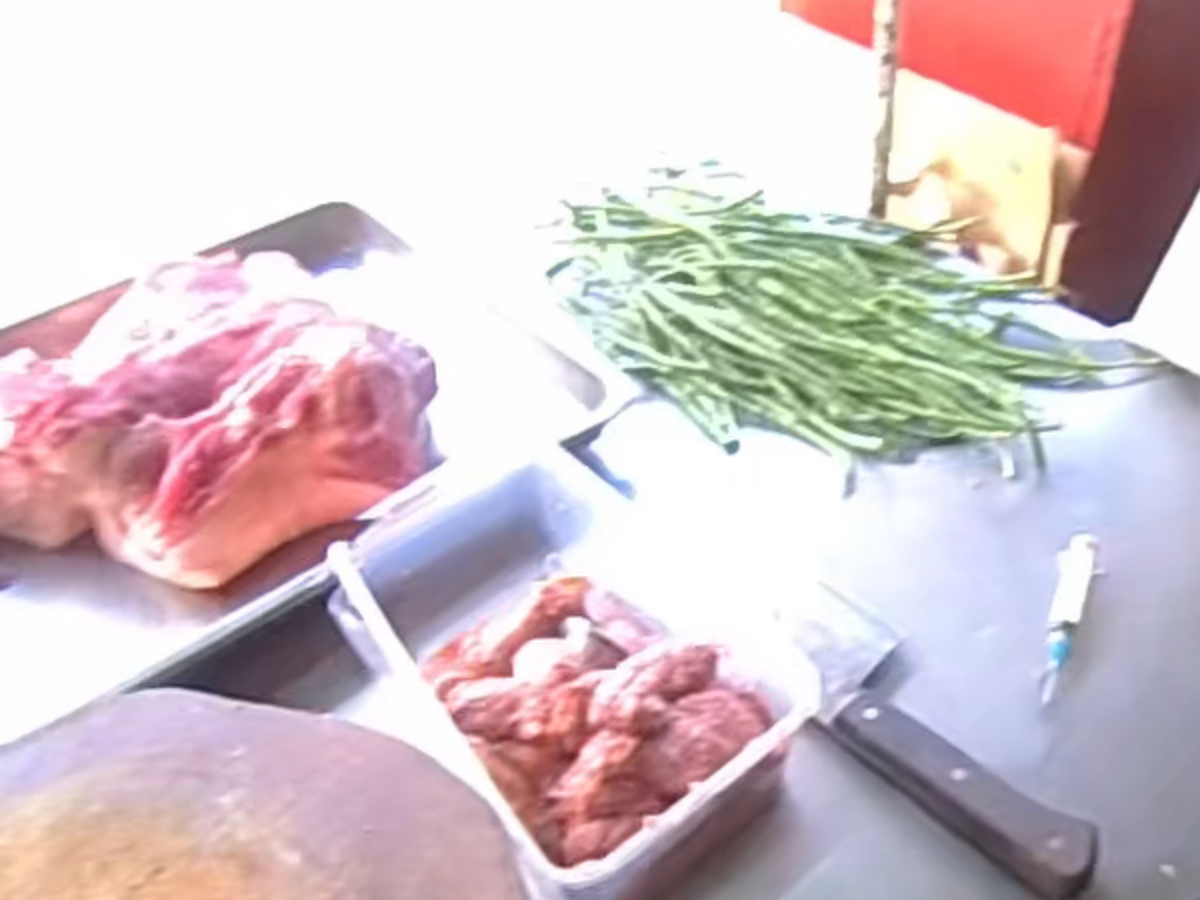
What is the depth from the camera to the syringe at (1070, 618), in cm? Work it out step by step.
Opposite edges: (1077, 534), (1050, 704)
True size across the view ≈ 9.7 cm
Apparent size = √((1077 - 1050)² + (704 - 534)²) = 172 px
Focal length ≈ 1200 px
Distance from the camera = focal length × true size / apparent size = 1200 × 9.7 / 172 = 67.7 cm
